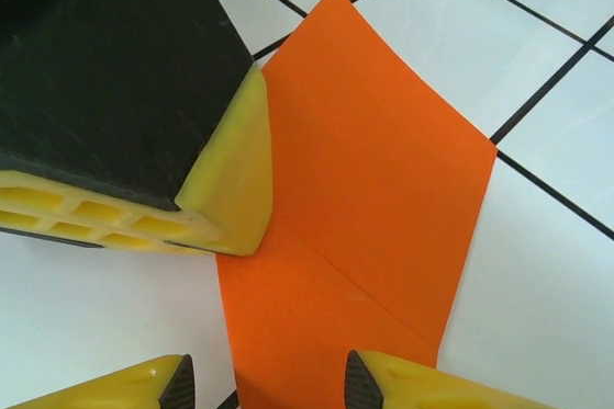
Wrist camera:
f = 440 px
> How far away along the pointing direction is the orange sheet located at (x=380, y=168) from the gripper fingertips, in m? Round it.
0.09 m
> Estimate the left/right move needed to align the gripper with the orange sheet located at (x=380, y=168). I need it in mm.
43 mm to the right
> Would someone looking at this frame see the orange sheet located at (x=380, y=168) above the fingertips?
yes
